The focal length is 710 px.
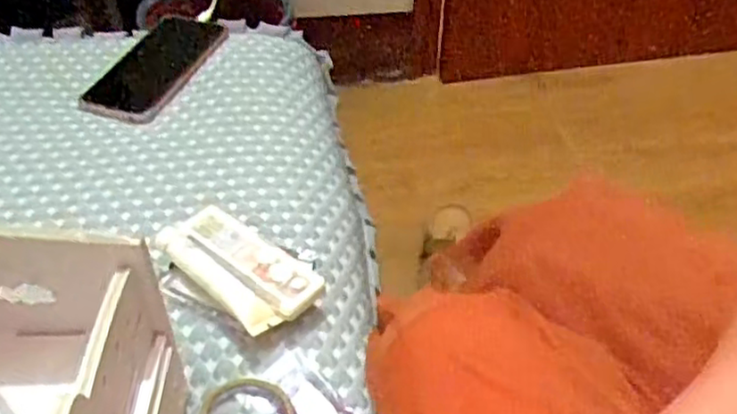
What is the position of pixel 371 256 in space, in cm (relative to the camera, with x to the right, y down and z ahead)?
(0.3, 4.4, 63.0)

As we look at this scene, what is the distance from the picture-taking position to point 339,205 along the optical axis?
57.4cm

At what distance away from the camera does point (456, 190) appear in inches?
60.56

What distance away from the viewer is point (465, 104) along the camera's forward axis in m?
1.546

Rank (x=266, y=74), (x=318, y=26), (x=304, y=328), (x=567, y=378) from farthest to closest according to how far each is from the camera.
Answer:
(x=318, y=26) → (x=266, y=74) → (x=304, y=328) → (x=567, y=378)

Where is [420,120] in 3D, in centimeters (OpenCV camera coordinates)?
(12.1, -20.0, 164.1)

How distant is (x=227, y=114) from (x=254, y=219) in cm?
13.4

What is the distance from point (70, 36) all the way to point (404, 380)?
52.8 centimetres

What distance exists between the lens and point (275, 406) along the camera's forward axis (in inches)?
16.60

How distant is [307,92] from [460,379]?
0.359 metres

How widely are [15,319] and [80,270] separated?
0.059 meters

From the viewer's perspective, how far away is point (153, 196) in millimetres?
560

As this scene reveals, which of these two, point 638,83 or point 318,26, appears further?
point 318,26

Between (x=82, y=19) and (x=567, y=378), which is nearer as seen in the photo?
(x=567, y=378)

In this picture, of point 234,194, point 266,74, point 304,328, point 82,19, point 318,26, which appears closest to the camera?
point 304,328

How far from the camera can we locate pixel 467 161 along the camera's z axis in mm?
1466

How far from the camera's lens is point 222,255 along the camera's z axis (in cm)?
48.6

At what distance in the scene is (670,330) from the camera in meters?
0.493

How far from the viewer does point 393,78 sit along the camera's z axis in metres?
1.545

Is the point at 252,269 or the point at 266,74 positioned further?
the point at 266,74

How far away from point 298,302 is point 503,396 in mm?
141

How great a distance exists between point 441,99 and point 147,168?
1062 mm

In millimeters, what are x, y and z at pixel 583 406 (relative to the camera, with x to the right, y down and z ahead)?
(121, 112, 399)
